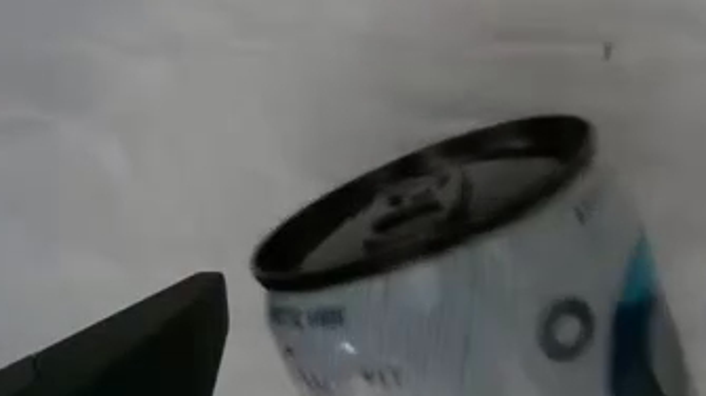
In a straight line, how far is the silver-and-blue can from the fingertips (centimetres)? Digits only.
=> 3
